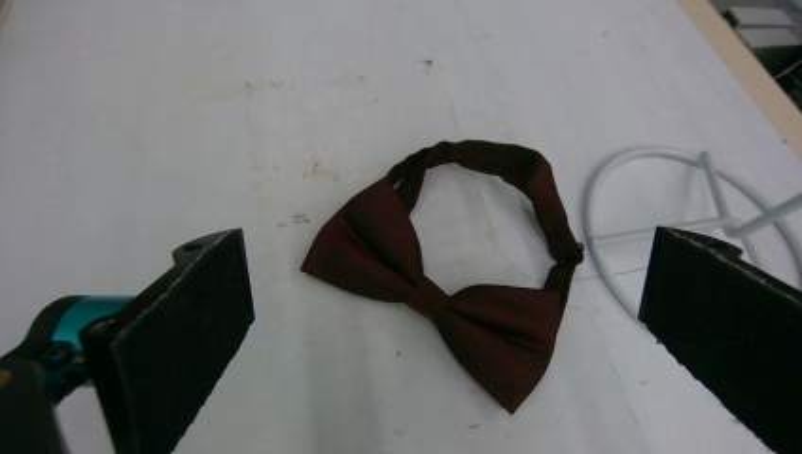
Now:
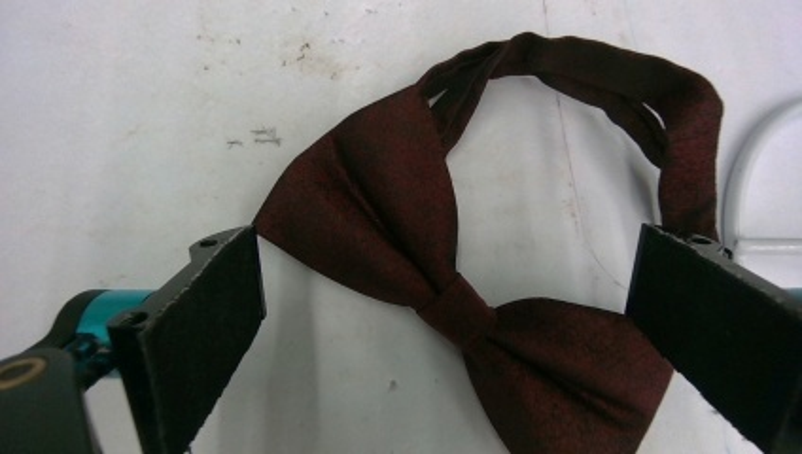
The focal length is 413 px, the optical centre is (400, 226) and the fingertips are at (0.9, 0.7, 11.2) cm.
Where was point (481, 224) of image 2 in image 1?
[436, 252]
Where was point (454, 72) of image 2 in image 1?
[407, 167]
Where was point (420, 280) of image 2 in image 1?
[403, 281]
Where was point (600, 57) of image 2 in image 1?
[486, 148]
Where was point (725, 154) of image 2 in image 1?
[579, 191]
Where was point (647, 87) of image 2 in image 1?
[515, 161]
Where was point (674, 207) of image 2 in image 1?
[546, 224]
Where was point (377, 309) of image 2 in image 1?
[382, 308]
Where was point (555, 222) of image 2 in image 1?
[481, 245]
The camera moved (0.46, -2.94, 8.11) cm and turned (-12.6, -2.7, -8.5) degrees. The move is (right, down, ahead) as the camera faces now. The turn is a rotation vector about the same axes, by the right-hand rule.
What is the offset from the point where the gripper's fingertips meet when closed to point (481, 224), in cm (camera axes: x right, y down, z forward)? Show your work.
Match in image 1: (436, 252)
Lens distortion: small
Without the rotation = (436, 252) rotated by (12.6, 2.7, 8.5) degrees = (459, 167)
Parallax in y = 167 − 224 = -57 px
Pixels from centre = 167 − 226 = -59 px
Depth = (focal length × move down − pixels from centre × move ahead) ÷ parallax = (413 × (-2.94) − (-59) × 8.11) ÷ (-57) = (-1214.22 − (-478.49)) ÷ (-57) = -735.73 ÷ (-57) = 12.9 cm
Right of the camera = (x − centre x) × depth ÷ focal length = (481 − 400) × 12.9 ÷ 413 = 2.5 cm
Down from the camera = (y − centre y) × depth ÷ focal length = (224 − 226) × 12.9 ÷ 413 = -0.1 cm
From the fingertips = (right, down, depth) − fingertips = (2.5, -0.1, 12.9) − (0.9, 0.7, 11.2) = (1.6, -0.8, 1.7) cm
Would the fingertips close on that exact spot? no
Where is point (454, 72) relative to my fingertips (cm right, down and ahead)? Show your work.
Match in image 1: (407, 167)
Lens distortion: small, but the shift is too small to rely on once the turn is undone
Depth ≈ 13.2 cm
Right of the camera = (x − centre x) × depth ÷ focal length = (454 − 400) × 13.2 ÷ 413 = 1.7 cm
Down from the camera = (y − centre y) × depth ÷ focal length = (72 − 226) × 13.2 ÷ 413 = -4.9 cm
From the fingertips = (right, down, depth) − fingertips = (1.7, -4.9, 13.2) − (0.9, 0.7, 11.2) = (0.8, -5.6, 2.0) cm
Would the fingertips close on that exact spot? no
